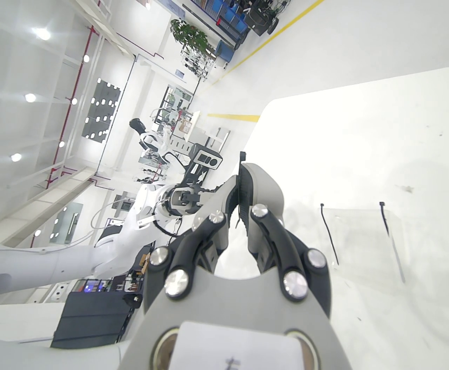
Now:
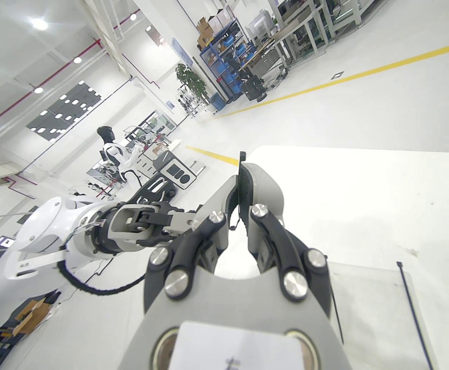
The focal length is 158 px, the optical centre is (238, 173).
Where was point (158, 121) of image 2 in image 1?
[175, 95]
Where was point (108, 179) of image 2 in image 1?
[156, 163]
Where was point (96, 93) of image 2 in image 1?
[114, 86]
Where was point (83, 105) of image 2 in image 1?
[110, 103]
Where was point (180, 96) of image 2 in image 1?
[186, 60]
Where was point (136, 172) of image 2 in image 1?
[173, 152]
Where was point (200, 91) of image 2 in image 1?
[202, 46]
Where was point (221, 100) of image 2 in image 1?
[228, 47]
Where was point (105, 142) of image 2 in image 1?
[139, 133]
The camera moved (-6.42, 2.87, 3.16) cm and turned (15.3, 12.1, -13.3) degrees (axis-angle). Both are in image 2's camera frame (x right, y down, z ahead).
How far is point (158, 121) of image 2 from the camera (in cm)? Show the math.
Same point in image 1: (175, 95)
Lens distortion: small
Corrected for the turn = (175, 95) rotated by (-15.3, -12.1, 13.3) degrees = (157, 122)
Parallax in x = 157 − 158 = -1 px, too small to triangulate
Depth ≈ 584.3 cm
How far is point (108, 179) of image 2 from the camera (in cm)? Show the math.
Same point in image 1: (156, 163)
Lens distortion: small
Corrected for the turn = (156, 163) rotated by (-15.3, -12.1, 13.3) degrees = (108, 181)
Parallax in y = 181 − 179 = 2 px, too small to triangulate
Depth ≈ 486.4 cm
